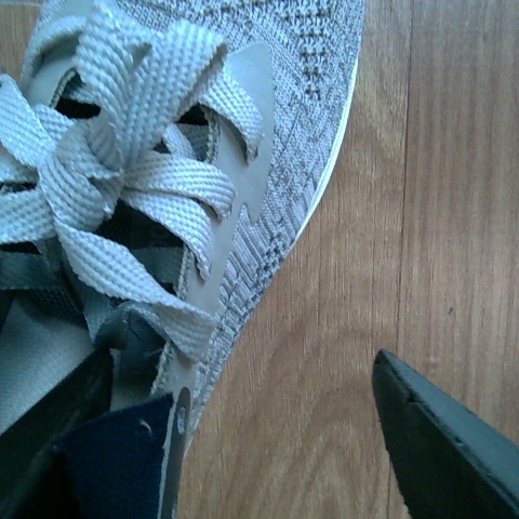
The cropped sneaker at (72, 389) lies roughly 3.9cm from the fingertips.
